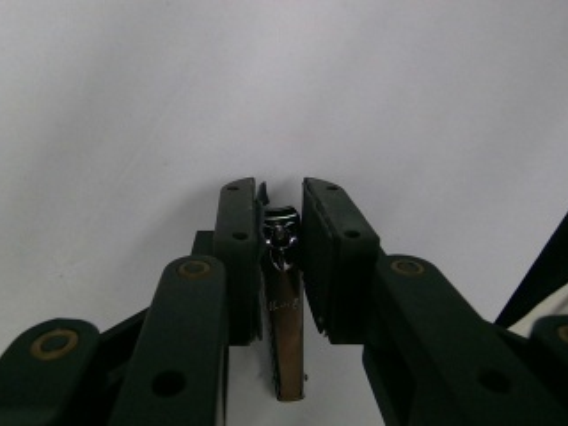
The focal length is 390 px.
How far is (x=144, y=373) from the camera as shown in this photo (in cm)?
4.9

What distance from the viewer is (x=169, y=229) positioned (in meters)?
0.105

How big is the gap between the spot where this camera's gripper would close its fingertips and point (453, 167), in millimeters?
53

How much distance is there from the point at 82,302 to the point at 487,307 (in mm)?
124

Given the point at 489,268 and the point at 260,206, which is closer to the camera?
the point at 260,206

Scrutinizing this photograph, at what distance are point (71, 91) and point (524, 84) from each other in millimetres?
132

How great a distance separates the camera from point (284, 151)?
0.358ft

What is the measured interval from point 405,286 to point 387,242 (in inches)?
2.03

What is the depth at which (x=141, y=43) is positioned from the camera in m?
0.098

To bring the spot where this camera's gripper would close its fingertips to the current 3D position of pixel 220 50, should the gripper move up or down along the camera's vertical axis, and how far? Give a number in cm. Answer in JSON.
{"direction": "up", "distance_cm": 4.6}

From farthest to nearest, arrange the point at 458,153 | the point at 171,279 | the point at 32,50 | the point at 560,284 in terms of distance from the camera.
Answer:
the point at 560,284 → the point at 458,153 → the point at 32,50 → the point at 171,279

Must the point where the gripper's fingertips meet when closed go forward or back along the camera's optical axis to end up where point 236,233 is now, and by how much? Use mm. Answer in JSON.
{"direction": "back", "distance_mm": 35}

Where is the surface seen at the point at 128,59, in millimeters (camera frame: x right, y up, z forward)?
(-41, 40, 98)

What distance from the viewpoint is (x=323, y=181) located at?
0.335 ft

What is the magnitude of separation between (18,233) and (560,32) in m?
0.168

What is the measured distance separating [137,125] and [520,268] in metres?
0.127

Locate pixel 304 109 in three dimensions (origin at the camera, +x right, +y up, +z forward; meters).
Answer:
(0.005, 0.029, 0.109)

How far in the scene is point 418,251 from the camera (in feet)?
0.399

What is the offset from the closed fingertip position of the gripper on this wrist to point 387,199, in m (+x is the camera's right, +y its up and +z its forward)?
(0.030, 0.006, 0.006)

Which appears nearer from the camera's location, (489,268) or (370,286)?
(370,286)

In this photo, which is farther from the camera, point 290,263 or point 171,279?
point 290,263

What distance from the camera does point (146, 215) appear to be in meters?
0.103

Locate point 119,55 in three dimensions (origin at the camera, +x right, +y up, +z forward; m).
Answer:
(-0.043, 0.041, 0.097)

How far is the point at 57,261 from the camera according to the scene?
9.9cm

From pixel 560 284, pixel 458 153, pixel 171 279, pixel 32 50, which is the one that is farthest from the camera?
pixel 560 284

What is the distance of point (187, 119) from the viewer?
0.102 meters
